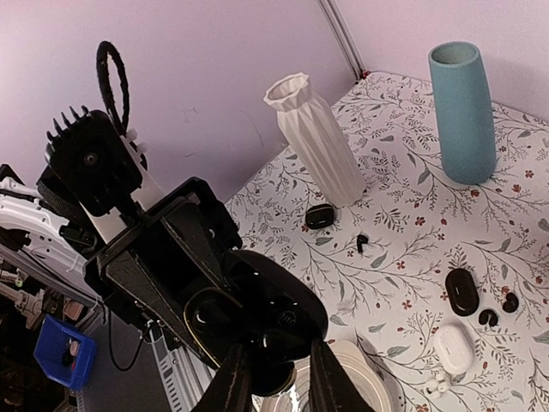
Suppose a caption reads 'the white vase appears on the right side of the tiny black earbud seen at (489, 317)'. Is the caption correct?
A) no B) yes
A) no
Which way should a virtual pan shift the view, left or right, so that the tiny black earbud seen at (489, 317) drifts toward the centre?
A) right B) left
A) right
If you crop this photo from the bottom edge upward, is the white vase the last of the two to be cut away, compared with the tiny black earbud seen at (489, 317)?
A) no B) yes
B) yes
